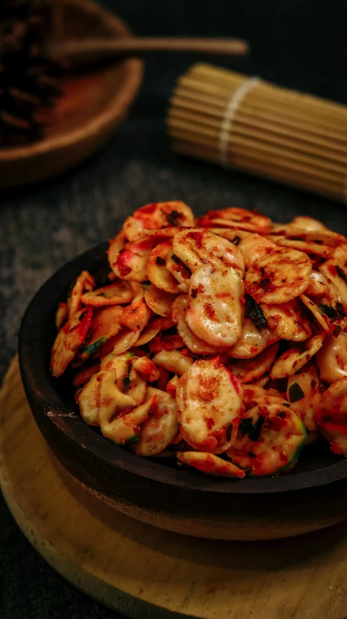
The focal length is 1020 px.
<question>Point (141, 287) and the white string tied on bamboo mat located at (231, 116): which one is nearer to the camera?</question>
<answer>Point (141, 287).</answer>
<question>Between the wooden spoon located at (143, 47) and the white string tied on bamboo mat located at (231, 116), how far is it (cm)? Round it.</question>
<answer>7 centimetres or so.</answer>
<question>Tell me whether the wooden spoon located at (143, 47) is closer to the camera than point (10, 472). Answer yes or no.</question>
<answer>no</answer>
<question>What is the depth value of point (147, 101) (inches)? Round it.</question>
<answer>The depth is 27 inches.</answer>
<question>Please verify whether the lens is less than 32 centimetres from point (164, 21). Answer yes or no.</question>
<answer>no</answer>
